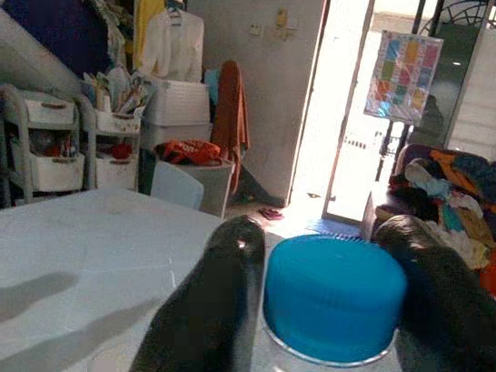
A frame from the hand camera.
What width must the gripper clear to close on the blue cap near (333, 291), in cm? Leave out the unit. 2.8
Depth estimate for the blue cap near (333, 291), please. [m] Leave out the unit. 0.070
